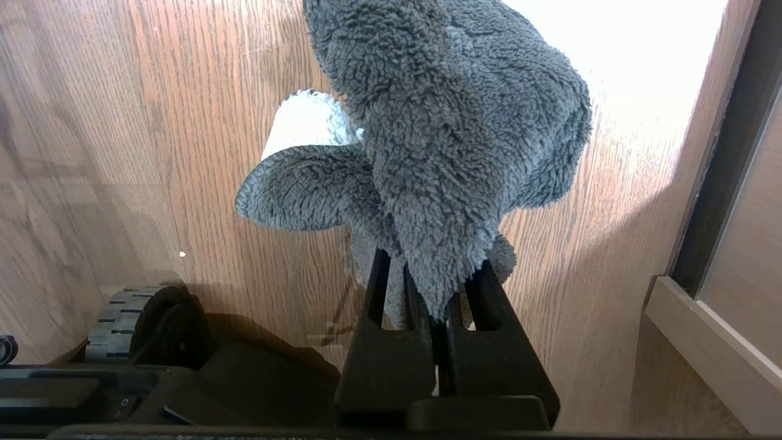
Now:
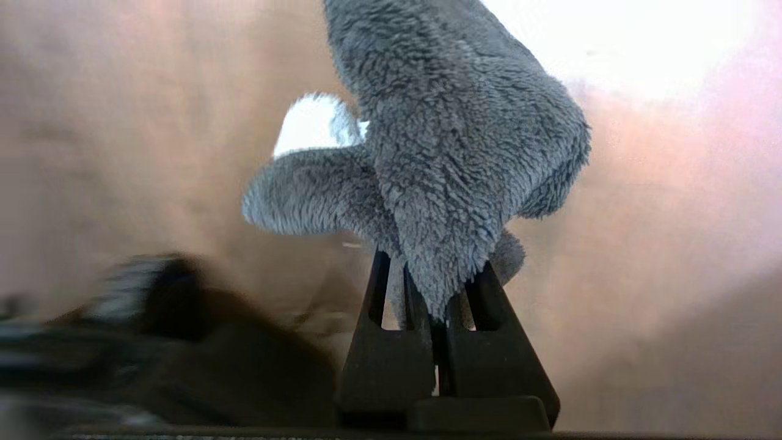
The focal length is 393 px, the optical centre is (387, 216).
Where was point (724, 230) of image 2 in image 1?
[539, 225]
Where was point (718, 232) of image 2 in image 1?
[534, 227]
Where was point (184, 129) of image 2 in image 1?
out of view
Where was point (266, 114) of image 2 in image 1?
[66, 126]
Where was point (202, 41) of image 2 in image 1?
out of view
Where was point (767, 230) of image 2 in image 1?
[582, 224]
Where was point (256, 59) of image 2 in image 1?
[44, 74]
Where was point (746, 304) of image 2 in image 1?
[583, 299]
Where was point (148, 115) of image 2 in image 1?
out of view
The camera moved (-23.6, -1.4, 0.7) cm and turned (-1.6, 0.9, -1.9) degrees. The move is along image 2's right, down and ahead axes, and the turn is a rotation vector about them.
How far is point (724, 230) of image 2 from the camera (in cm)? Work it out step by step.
Match in image 1: (539, 225)
Lens distortion: too large to triangulate
Depth ≈ 46.8 cm
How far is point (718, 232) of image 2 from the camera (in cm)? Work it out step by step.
Match in image 1: (534, 227)
Lens distortion: too large to triangulate
Depth ≈ 47.0 cm
